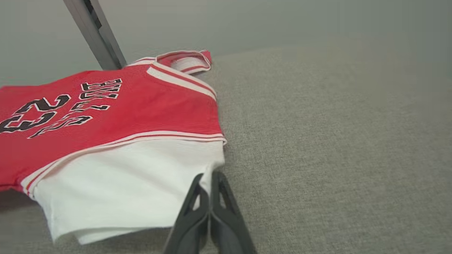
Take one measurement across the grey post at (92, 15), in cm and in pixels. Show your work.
Real span ~ 7.2 cm
Edges: (76, 24), (103, 10)
Span in the image = sqrt((103 - 76)**2 + (24 - 10)**2) = 30 px
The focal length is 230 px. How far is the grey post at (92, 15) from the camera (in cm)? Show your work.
Depth = focal length * real span / span in the image = 230 * 7.2 / 30 = 55.2 cm
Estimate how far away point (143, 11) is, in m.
0.52
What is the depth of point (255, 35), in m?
0.55
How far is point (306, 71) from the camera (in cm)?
26.9
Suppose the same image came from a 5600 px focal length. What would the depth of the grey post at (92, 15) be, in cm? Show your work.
Depth = focal length * real span / span in the image = 5600 * 7.2 / 30 = 1344.0 cm
